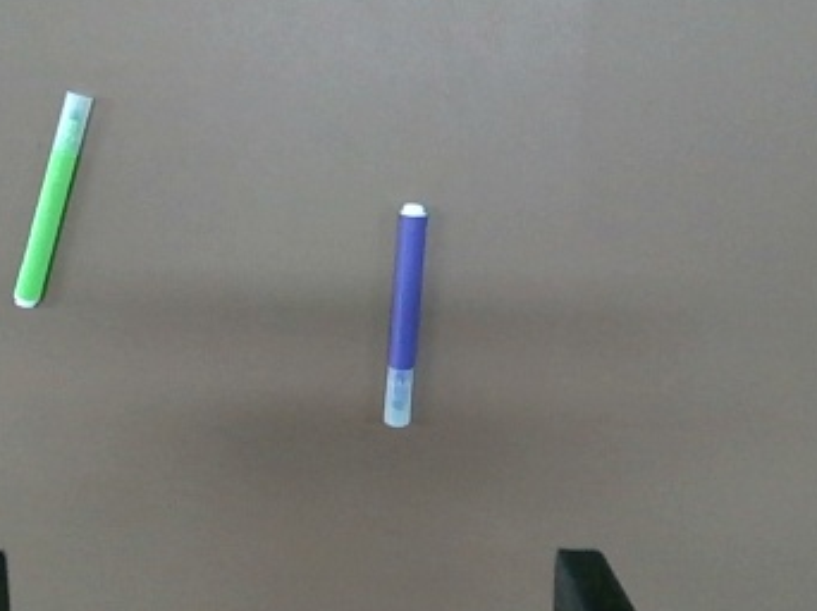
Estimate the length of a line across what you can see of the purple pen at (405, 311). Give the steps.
True size: about 13.2 cm
Edges: (397, 426), (413, 205)
Size in pixels = sqrt((413 - 397)^2 + (426 - 205)^2) = 222 px
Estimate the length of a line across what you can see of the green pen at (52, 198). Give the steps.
True size: about 12.9 cm
Edges: (26, 305), (79, 95)
Size in pixels = sqrt((79 - 26)^2 + (305 - 95)^2) = 217 px
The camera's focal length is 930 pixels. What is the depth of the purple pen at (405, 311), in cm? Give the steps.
Depth = focal length * true size / size in pixels = 930 * 13.2 / 222 = 55.3 cm
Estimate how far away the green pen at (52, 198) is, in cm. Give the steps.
Depth = focal length * true size / size in pixels = 930 * 12.9 / 217 = 55.3 cm
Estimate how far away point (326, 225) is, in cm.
54.2
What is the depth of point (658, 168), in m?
0.527
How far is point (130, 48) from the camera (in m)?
0.537
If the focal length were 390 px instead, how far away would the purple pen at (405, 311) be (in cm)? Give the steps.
Depth = focal length * true size / size in pixels = 390 * 13.2 / 222 = 23.2 cm
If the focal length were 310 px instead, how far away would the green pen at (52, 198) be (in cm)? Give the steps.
Depth = focal length * true size / size in pixels = 310 * 12.9 / 217 = 18.4 cm
